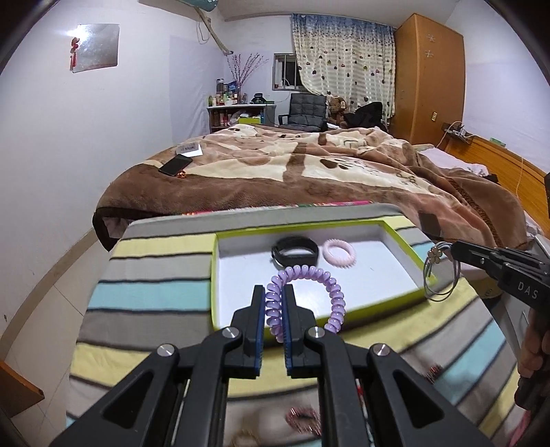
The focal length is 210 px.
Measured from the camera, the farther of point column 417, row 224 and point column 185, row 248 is point column 417, row 224.
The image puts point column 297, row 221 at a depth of 369 millimeters.
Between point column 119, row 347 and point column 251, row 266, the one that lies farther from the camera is point column 251, row 266.
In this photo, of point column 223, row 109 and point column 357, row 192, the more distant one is point column 223, row 109.
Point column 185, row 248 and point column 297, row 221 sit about 193 millimeters from each other.
